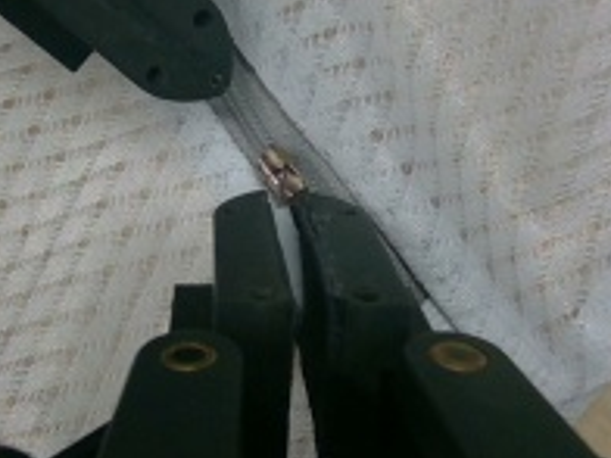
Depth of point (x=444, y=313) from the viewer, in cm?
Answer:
Judging by eye, point (x=444, y=313) is 11.2 cm from the camera.
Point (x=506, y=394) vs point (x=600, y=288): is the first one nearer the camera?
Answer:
Yes.
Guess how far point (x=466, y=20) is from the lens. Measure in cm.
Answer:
From the viewpoint of this photo, point (x=466, y=20) is 11.6 cm away.
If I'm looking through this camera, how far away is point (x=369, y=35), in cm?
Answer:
The estimated depth of point (x=369, y=35) from the camera is 11.7 cm.
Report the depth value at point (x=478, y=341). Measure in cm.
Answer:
Point (x=478, y=341) lies at roughly 7.4 cm from the camera.
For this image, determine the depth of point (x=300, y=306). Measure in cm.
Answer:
Relative to the camera, point (x=300, y=306) sits at a depth of 8.8 cm.
